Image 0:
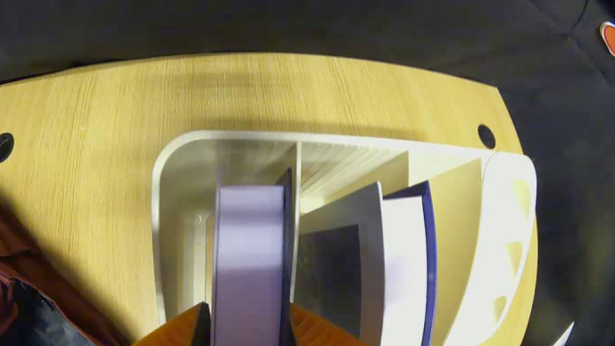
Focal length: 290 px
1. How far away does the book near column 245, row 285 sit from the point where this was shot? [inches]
4.7 inches
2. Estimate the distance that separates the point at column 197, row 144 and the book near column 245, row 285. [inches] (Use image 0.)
3.8 inches
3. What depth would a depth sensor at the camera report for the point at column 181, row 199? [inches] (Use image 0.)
8.9 inches
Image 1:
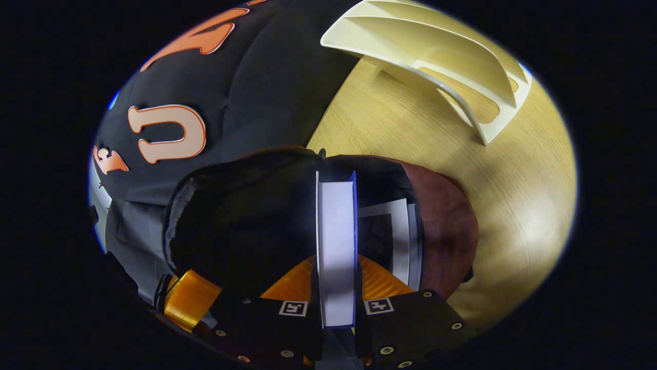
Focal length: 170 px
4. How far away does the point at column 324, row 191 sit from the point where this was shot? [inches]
5.3 inches
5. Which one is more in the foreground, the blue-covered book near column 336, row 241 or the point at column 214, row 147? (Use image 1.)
The blue-covered book near column 336, row 241
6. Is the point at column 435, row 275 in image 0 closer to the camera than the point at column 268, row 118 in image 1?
Yes
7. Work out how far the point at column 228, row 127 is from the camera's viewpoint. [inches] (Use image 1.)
14.8 inches
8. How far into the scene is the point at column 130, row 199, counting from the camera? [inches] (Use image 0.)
11.7 inches
